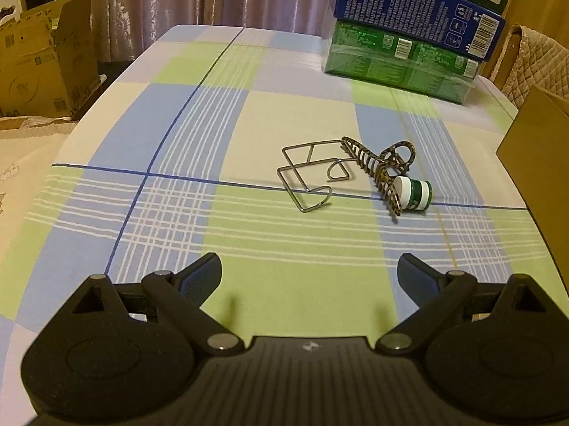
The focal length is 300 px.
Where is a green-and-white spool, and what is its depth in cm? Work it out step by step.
Position in the image: (415, 193)
Edges: (411, 210), (413, 179)
Size in pixels = sqrt((413 - 411)**2 + (210 - 179)**2) = 31 px
True size ~ 2.9 cm
Depth = focal length * true size / size in pixels = 300 * 2.9 / 31 = 28.1 cm
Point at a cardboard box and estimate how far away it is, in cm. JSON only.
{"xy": [551, 181], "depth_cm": 27.4}
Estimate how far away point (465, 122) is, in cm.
44.0
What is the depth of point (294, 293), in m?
0.202
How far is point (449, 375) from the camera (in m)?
0.044
